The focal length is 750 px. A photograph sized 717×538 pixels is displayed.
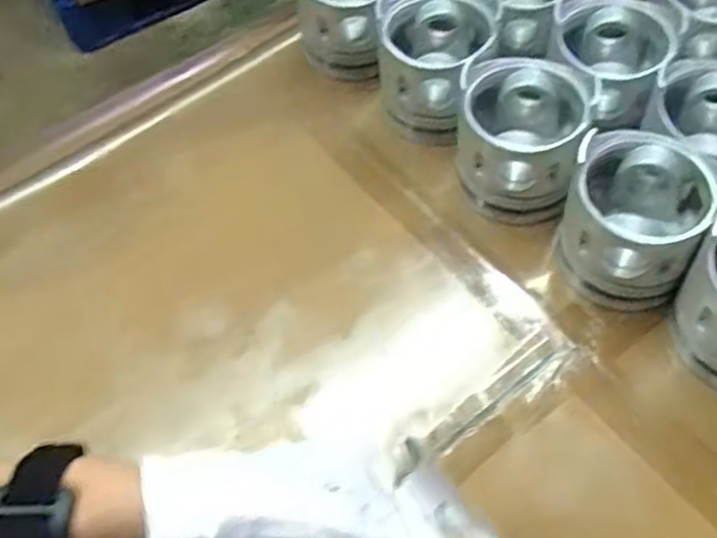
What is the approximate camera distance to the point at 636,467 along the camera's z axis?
0.505 meters

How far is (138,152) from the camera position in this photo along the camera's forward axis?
691 mm

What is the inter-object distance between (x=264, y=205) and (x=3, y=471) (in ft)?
1.228

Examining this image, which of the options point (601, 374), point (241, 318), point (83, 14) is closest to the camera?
point (601, 374)

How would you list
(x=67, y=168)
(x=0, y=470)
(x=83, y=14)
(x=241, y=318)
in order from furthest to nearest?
(x=83, y=14)
(x=67, y=168)
(x=241, y=318)
(x=0, y=470)

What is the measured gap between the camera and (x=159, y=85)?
2.391 feet

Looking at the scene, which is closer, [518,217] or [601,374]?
[601,374]

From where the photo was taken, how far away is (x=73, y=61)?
2334 millimetres

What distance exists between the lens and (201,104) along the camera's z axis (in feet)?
2.427

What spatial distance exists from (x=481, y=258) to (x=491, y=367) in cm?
10.2

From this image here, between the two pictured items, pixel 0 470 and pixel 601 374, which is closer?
pixel 0 470

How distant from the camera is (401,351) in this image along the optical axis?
0.579m

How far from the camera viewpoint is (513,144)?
569mm

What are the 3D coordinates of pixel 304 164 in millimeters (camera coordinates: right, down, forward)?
(-49, -95, 689)

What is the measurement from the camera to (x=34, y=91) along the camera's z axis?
93.09 inches

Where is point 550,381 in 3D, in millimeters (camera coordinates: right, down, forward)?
(141, 83, 545)

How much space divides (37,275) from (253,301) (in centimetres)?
17.9

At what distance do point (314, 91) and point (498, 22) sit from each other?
0.670ft

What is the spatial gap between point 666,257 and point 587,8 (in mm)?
254

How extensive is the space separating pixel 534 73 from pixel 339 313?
0.253 meters

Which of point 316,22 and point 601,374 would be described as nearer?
point 601,374

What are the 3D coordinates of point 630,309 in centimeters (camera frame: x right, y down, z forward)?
(21.2, 3.1, 57.5)

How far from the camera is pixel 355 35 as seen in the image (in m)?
0.716
